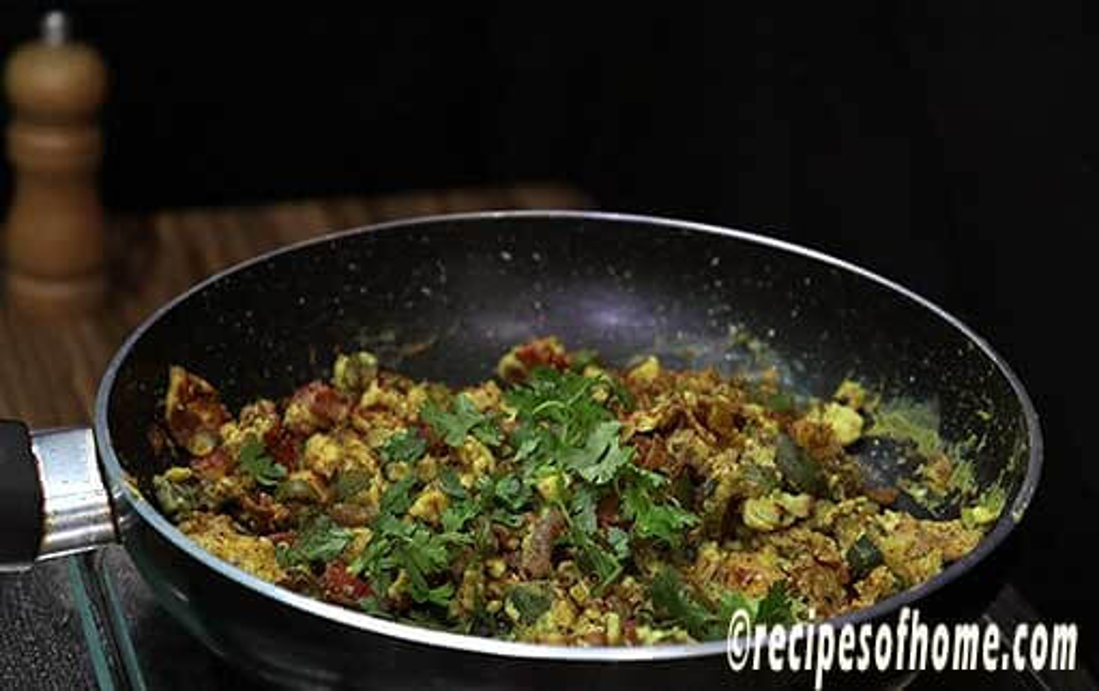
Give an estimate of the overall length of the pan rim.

approx. 23.4 cm

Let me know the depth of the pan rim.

approx. 63.0 cm

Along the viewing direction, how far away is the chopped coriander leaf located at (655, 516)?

approx. 72.2 cm

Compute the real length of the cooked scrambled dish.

approx. 22.4 cm

